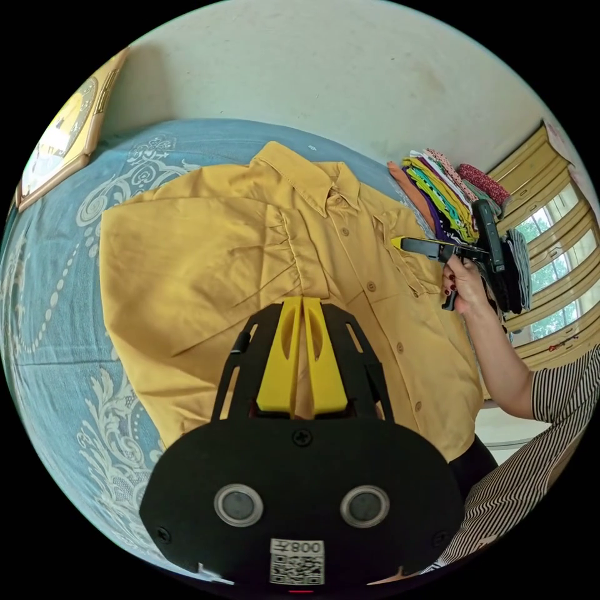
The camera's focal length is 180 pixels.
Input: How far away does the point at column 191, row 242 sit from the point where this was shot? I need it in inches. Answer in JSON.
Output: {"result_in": 8.3}
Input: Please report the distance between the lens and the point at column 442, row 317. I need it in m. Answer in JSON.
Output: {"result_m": 0.419}
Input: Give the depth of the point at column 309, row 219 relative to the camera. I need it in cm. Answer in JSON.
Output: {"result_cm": 32.3}
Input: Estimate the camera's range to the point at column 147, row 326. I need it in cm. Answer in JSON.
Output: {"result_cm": 16.0}
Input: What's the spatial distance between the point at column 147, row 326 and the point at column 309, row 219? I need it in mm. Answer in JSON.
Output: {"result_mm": 325}
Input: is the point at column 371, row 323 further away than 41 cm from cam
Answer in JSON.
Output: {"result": false}
